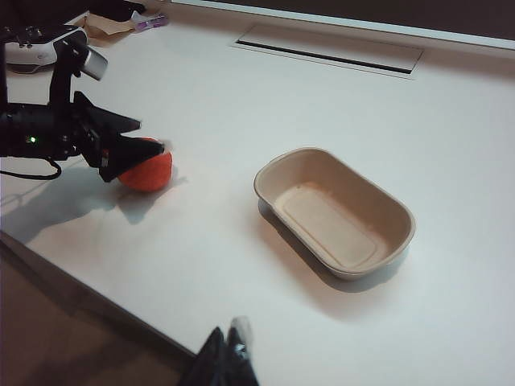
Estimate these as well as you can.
- Determine if the end effector, advanced 200 mm along its pointing direction, would still be short of the lunchbox at pixel [406, 219]. Reply YES or NO.
- YES
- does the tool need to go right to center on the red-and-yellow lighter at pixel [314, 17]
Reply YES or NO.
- no red-and-yellow lighter in this image
